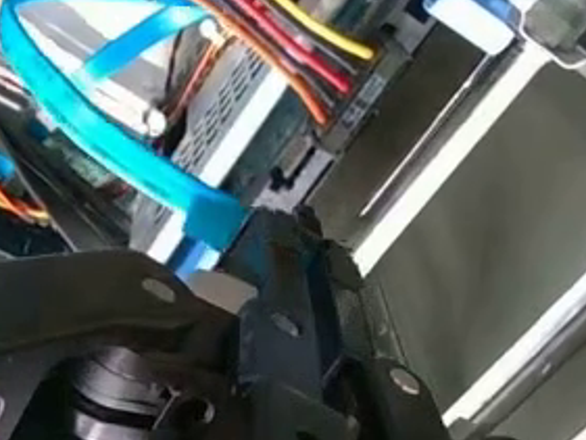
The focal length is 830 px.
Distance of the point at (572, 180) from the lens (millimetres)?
235 millimetres
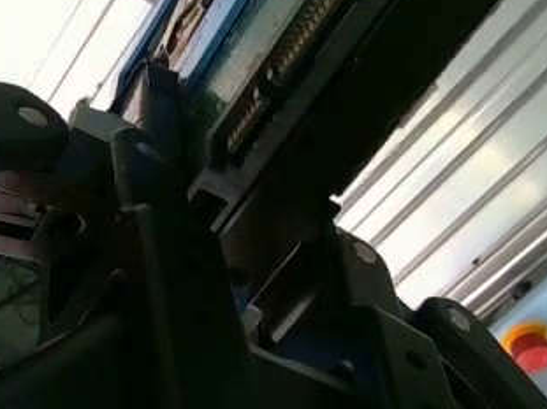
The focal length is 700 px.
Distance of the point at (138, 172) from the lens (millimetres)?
107 millimetres
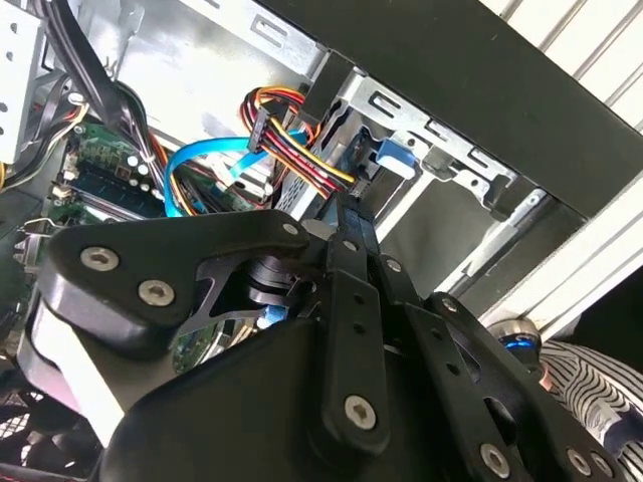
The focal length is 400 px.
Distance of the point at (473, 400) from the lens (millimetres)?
77 millimetres
